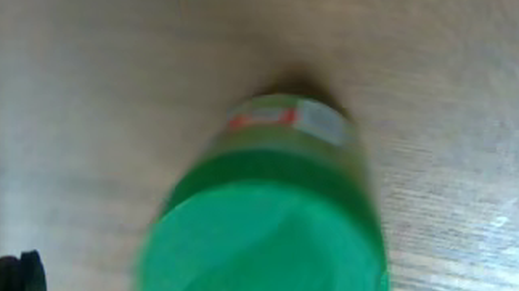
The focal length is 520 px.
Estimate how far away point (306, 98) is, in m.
0.199
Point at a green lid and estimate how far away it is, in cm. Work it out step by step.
Position in the image: (262, 270)
Edge pixels: (138, 285), (388, 285)
Apparent size = 388 - 138 = 250 px
True size: about 6.1 cm
Distance from the camera = focal length * true size / apparent size = 520 * 6.1 / 250 = 12.7 cm
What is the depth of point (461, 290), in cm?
21.6
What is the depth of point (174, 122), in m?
0.208
